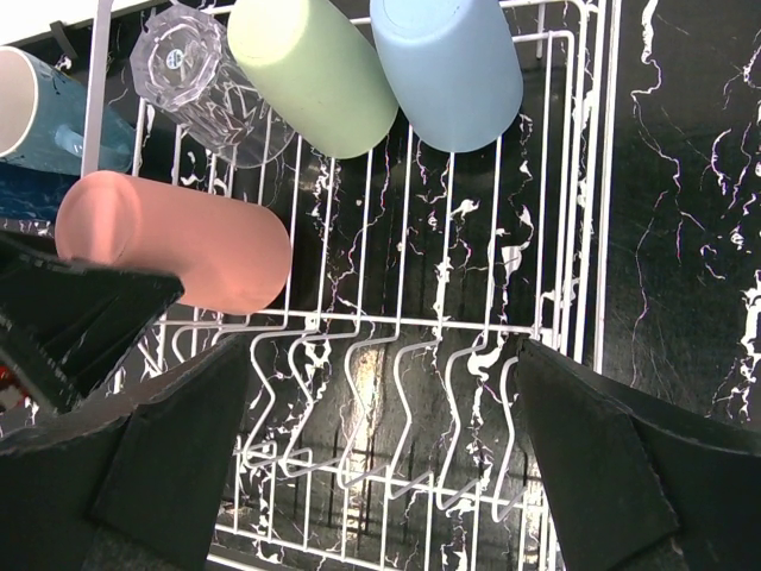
Measured from the camera, the salmon-pink tumbler seen at (222, 244) is 11 inches away.
Measured from the camera, the blue cup seen at (43, 104) is 13 inches away.
The lateral correction needed for the salmon-pink tumbler seen at (222, 244) is to the left.
Lining my fingers up with the blue cup seen at (43, 104) takes a sideways move of 10 inches to the left.
